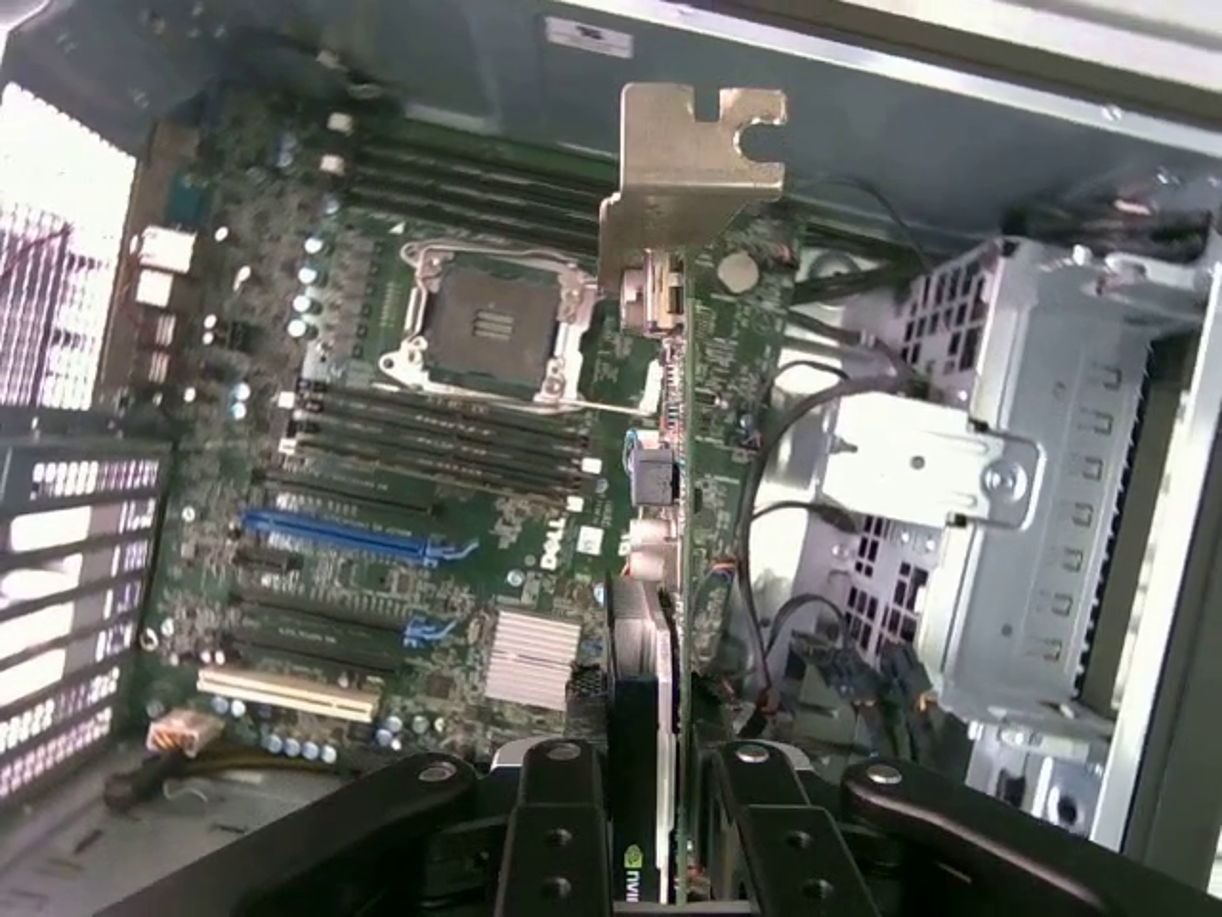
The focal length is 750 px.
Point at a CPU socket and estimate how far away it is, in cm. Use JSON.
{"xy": [499, 316], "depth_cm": 37.2}
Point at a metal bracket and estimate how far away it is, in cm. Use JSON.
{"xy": [684, 170], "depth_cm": 10.9}
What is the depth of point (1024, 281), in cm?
30.2
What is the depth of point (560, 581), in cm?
37.9
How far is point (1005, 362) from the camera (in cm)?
30.4
